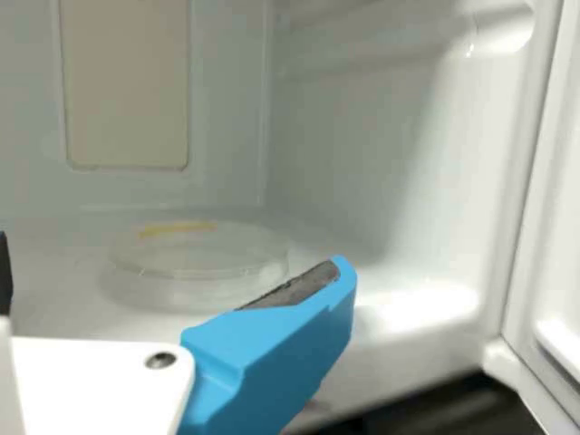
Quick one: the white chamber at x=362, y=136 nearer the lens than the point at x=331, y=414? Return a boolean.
False
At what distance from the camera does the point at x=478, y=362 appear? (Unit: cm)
21.3
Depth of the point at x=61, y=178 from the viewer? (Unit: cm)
34.8
